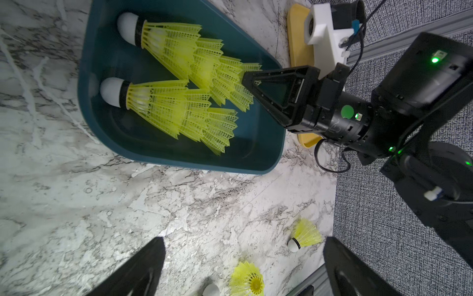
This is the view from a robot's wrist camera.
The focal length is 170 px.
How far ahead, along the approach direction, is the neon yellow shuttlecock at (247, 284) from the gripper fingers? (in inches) Approx. 4.3 inches
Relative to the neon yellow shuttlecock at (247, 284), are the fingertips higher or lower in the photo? Higher
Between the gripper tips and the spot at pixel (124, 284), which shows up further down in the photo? The spot at pixel (124, 284)
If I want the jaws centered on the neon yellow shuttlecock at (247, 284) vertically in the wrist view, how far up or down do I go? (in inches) Down by 10.4 inches
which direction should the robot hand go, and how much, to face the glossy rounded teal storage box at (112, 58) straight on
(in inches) Left by 5.2 inches and up by 3.6 inches
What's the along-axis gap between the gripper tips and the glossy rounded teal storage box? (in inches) Approx. 5.1 inches
